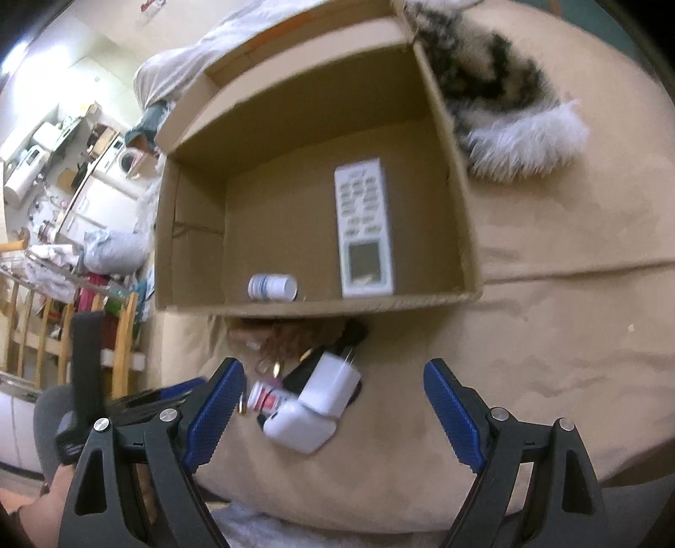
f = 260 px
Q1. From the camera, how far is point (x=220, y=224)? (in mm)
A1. Point (x=220, y=224) sits 306 mm from the camera.

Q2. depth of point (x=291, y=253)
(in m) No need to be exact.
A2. The distance between the lens and point (x=291, y=253) is 0.27 m.

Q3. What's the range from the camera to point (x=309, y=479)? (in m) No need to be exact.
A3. Relative to the camera, point (x=309, y=479) sits at a depth of 0.19 m.

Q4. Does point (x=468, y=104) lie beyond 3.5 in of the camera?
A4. Yes.

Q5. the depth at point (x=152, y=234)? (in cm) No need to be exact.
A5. Point (x=152, y=234) sits 37 cm from the camera.

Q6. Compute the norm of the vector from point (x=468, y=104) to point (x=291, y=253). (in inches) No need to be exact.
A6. As the crow flies, point (x=468, y=104) to point (x=291, y=253) is 10 in.

